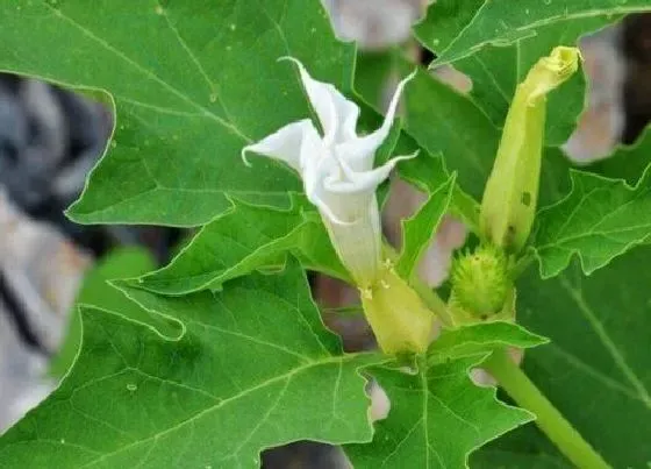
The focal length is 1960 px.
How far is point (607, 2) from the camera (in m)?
0.432
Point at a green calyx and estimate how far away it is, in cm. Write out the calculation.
Position in the image: (396, 314)
Edges: (378, 272), (416, 353)
Apparent size = sqrt((416 - 378)^2 + (353 - 272)^2) = 89 px
Actual size: about 2.1 cm
Depth = focal length * actual size / apparent size = 1960 * 2.1 / 89 = 46.2 cm
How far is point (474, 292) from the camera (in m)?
0.481
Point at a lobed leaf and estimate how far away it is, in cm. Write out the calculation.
Position in the image: (248, 248)
Edges: (134, 283), (324, 229)
Apparent size = sqrt((324 - 134)^2 + (283 - 229)^2) = 198 px
Actual size: about 4.7 cm
Depth = focal length * actual size / apparent size = 1960 * 4.7 / 198 = 46.5 cm
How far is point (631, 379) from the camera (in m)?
0.591
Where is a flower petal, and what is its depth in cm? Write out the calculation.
Position in the image: (371, 141)
Edges: (350, 167), (415, 71)
Apparent size = sqrt((415 - 350)^2 + (167 - 71)^2) = 116 px
Actual size: about 2.5 cm
Depth = focal length * actual size / apparent size = 1960 * 2.5 / 116 = 42.2 cm
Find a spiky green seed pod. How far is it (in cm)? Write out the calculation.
Position in the image: (481, 286)
Edges: (472, 322), (491, 246)
Apparent size = sqrt((491 - 472)^2 + (322 - 246)^2) = 78 px
Actual size: about 1.9 cm
Depth = focal length * actual size / apparent size = 1960 * 1.9 / 78 = 47.7 cm
